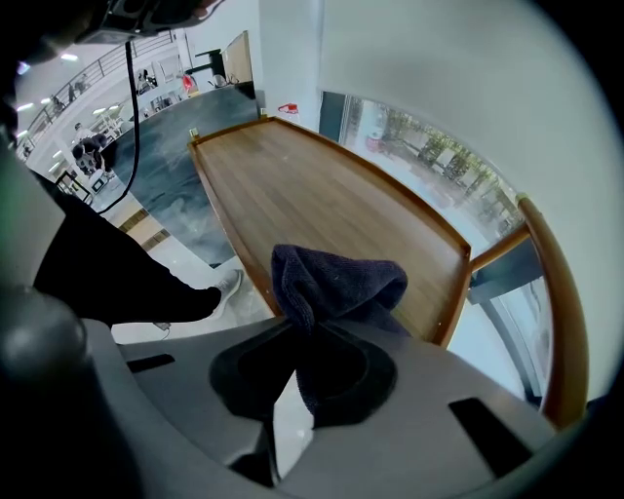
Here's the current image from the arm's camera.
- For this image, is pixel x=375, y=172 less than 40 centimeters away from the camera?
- yes
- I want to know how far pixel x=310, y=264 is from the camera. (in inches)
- 4.2 inches
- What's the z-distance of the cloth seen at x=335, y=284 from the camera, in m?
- 0.103 meters
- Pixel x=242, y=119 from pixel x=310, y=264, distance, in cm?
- 55.7 centimeters
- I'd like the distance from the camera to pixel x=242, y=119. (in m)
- 0.376 meters
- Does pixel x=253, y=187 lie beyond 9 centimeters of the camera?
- yes
